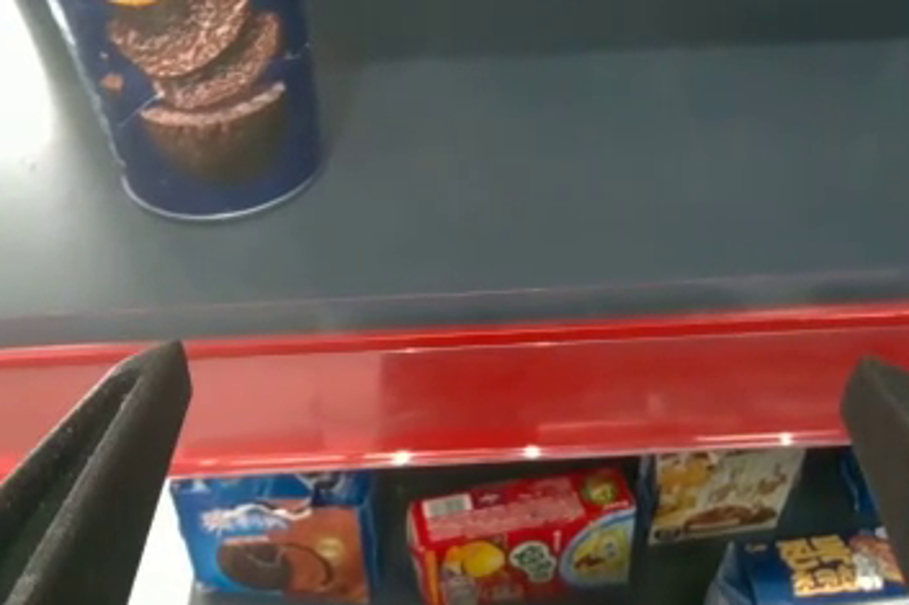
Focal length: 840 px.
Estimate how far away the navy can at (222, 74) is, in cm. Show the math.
True size ≈ 6.1 cm
Opposite edges: (91, 90), (311, 64)
Size in the image = √((311 - 91)² + (90 - 64)²) = 222 px
Distance = focal length × true size / size in the image = 840 × 6.1 / 222 = 23.1 cm
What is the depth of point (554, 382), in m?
0.230
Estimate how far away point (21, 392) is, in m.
0.226
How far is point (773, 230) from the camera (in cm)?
24.3
